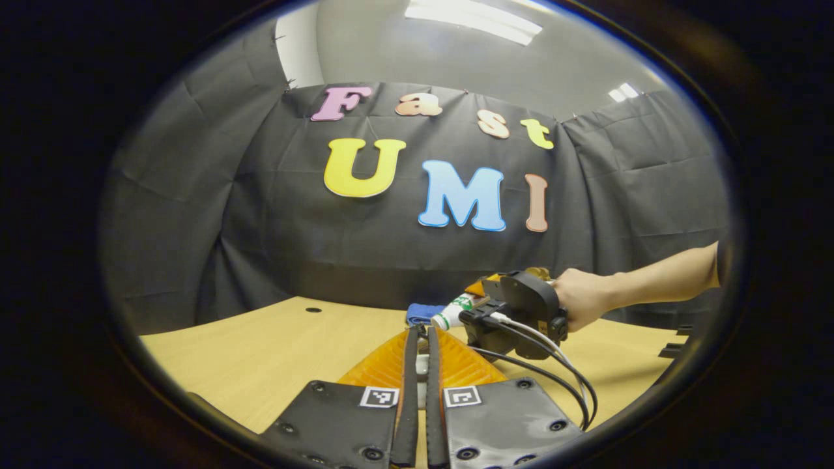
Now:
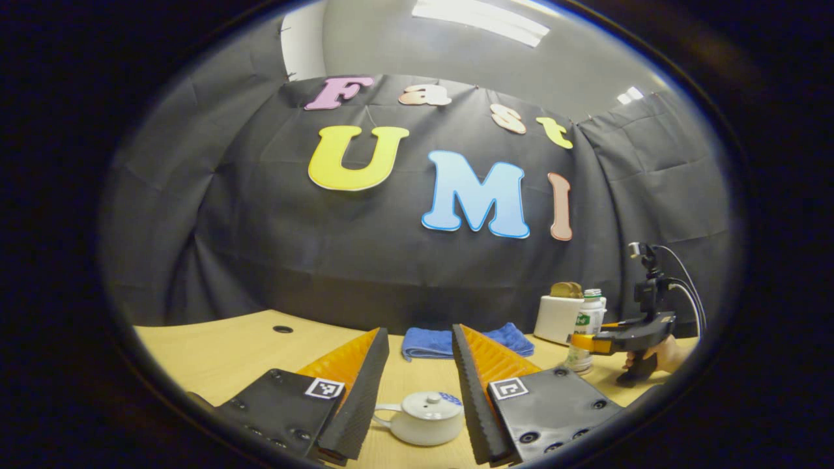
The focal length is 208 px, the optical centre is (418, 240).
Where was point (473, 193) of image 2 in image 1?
[459, 195]
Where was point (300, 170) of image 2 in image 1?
[316, 180]
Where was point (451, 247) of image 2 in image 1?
[442, 239]
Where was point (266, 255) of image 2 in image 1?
[294, 251]
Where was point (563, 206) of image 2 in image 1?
[540, 203]
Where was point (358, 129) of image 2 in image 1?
[362, 141]
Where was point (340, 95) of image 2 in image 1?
[342, 106]
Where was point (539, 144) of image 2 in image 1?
[521, 147]
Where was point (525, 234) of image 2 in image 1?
[502, 228]
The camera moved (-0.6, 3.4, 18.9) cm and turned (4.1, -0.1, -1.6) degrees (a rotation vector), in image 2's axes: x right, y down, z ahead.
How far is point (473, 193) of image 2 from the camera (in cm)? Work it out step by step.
Match in image 1: (459, 195)
Lens distortion: too large to triangulate
Depth ≈ 67.3 cm
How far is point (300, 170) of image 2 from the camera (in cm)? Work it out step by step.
Match in image 1: (316, 180)
Lens distortion: too large to triangulate
Depth ≈ 63.4 cm
